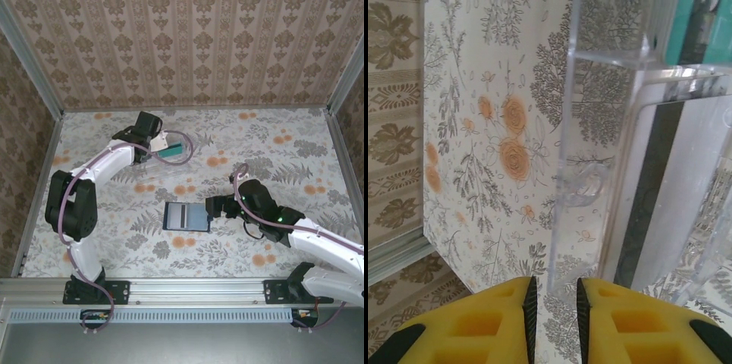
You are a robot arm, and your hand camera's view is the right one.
Please tell me the depth of the spot at pixel (576, 39) as seen from the camera.
A) 0.190 m
B) 0.604 m
C) 0.338 m
Answer:
A)
how far the spot at pixel (710, 281) from the spot at pixel (531, 119)
A) 0.291 m
B) 0.490 m
C) 0.172 m
Answer:
C)
Where along the depth axis is the spot at pixel (491, 79), counting from the camera?
A) 0.519 m
B) 0.255 m
Answer:
B)
When you look at this photo, can you tell me which of the two, the spot at pixel (531, 119) or the spot at pixel (576, 49), is positioned farther away from the camera that took it?
A) the spot at pixel (531, 119)
B) the spot at pixel (576, 49)
Answer:
A)
Please verify whether the lens is less than 0.13 m from the spot at pixel (613, 82).
A) No
B) Yes
Answer:
A)
How far is the spot at pixel (710, 281) from me, looking through this camera?
A) 0.107 m
B) 0.186 m
Answer:
B)
